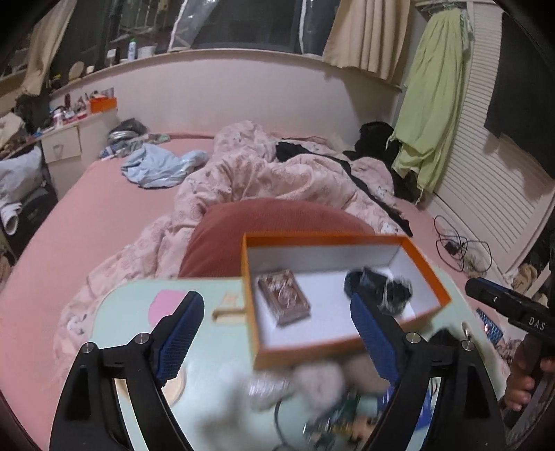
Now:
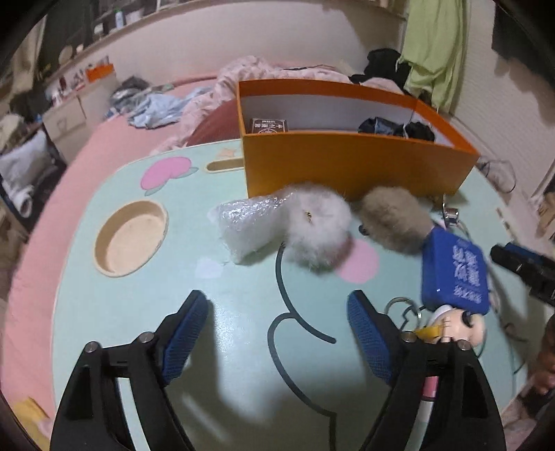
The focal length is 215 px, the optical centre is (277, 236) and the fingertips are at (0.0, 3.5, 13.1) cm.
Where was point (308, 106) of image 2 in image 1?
[308, 254]
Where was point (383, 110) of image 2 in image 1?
[371, 253]
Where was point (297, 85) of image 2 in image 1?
[299, 238]
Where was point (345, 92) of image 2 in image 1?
[340, 241]
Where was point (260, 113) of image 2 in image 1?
[266, 265]
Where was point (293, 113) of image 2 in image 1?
[295, 260]
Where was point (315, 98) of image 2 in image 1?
[314, 248]
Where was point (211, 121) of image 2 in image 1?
[210, 243]
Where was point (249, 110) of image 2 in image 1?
[255, 262]
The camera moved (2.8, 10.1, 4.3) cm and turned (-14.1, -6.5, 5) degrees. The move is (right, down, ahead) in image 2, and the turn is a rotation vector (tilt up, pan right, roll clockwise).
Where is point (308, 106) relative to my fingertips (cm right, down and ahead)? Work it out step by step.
Same point in image 1: (308, 254)
Lens distortion: too large to triangulate
Depth by eye ≈ 20.4 cm
Right of the camera ≈ 3.5 cm
Down from the camera ≈ -14.4 cm
From the fingertips = (right, down, depth) − fingertips = (3.5, -14.4, 20.4) − (0.0, 3.5, 13.1) = (3.5, -17.9, 7.3) cm
If I closed now, would that point be between the fingertips? no
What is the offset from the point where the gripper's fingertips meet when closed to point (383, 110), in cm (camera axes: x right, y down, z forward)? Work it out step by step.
Same point in image 1: (371, 253)
Lens distortion: too large to triangulate
Depth by eye ≈ 21.3 cm
Right of the camera ≈ 13.5 cm
Down from the camera ≈ -15.9 cm
From the fingertips = (right, down, depth) − fingertips = (13.5, -15.9, 21.3) − (0.0, 3.5, 13.1) = (13.5, -19.4, 8.2) cm
If I closed now, would that point be between the fingertips? no
